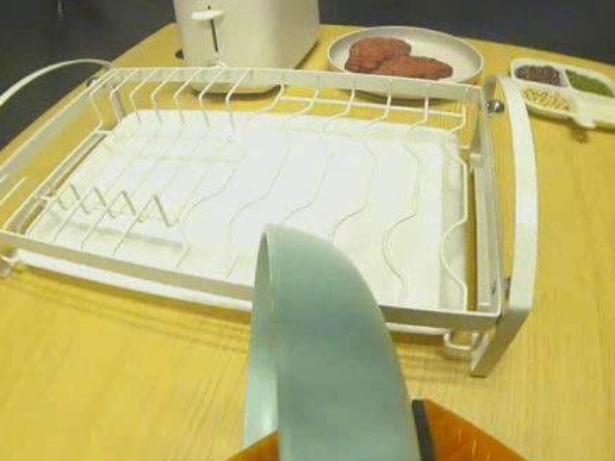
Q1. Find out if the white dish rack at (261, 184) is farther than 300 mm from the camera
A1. Yes.

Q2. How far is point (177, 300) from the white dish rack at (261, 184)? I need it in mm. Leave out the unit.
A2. 145

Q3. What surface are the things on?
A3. They are on a light, yellowish wood-look tabletop.

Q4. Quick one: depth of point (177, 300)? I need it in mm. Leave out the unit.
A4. 306

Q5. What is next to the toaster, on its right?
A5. A plate of reddish-brown pieces

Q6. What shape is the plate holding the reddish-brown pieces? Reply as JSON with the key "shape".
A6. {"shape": "round"}

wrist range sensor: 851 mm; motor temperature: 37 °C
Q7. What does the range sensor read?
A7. 851 mm

